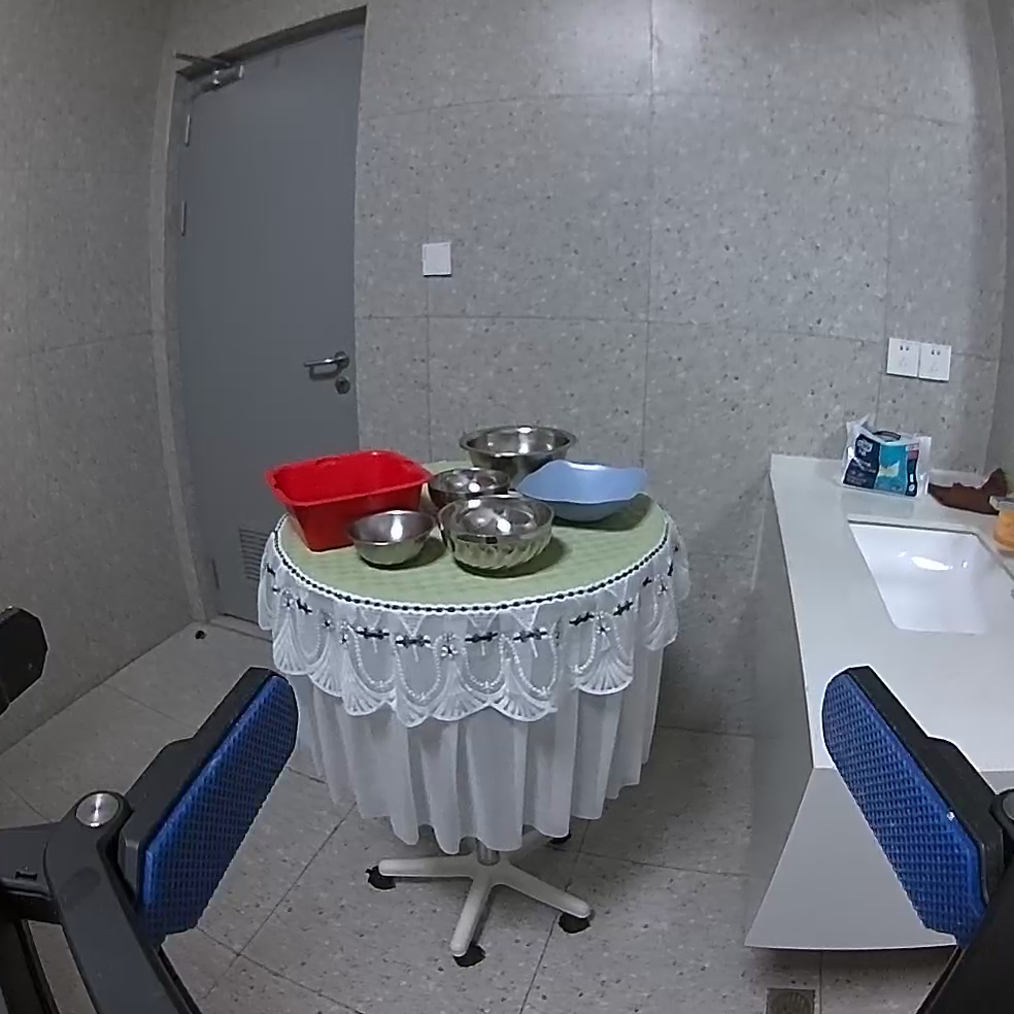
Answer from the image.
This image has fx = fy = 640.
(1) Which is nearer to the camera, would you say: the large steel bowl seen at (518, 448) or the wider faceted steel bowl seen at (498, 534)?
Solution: Looks like the wider faceted steel bowl.
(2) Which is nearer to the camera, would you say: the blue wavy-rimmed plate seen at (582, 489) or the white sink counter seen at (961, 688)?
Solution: Looks like the white sink counter.
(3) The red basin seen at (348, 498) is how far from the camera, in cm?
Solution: 103.8 centimetres or so.
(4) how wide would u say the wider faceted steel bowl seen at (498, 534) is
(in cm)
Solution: I'd say 16.3 centimetres.
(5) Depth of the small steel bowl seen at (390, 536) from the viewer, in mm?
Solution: Close to 1002 millimetres.
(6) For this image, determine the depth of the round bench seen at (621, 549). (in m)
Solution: 1.081 metres or so.
